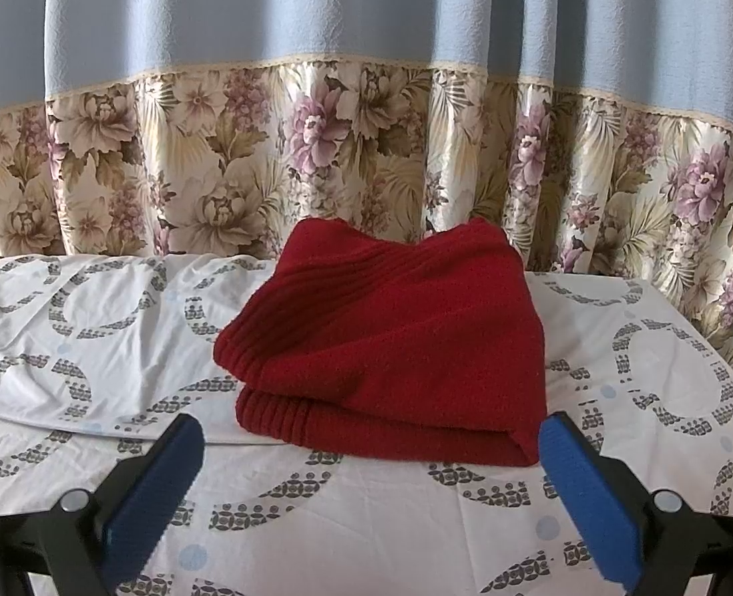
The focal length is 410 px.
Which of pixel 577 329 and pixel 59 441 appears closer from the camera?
pixel 59 441

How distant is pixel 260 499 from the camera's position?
0.221 metres

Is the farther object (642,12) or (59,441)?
(642,12)

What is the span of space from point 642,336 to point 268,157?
22.69 inches

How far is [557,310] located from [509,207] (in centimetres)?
21.0

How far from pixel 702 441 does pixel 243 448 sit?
36.2cm

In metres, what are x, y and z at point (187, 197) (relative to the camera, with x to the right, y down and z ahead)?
(-0.274, -0.153, 0.572)

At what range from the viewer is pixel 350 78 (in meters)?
0.487

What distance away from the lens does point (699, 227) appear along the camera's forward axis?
43.3 cm

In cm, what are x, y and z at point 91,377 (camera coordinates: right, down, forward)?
(-23.9, 7.0, 29.3)

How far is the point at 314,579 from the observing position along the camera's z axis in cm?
17.8

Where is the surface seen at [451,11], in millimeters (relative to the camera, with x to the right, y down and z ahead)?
(111, -375, 436)

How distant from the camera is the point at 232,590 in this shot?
0.547 ft

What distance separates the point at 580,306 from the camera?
0.423 metres

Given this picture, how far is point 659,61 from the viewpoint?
0.442 metres

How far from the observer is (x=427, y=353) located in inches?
9.52

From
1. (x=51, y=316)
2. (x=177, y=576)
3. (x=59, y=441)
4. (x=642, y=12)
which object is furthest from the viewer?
(x=642, y=12)

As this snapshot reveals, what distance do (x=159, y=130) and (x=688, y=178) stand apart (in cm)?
76.1

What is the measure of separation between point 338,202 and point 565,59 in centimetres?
40.3

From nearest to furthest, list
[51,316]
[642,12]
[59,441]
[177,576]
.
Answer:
[177,576]
[59,441]
[51,316]
[642,12]

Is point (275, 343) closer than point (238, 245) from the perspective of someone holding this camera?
Yes

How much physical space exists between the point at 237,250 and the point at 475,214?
1.315 ft

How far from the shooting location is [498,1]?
430 millimetres
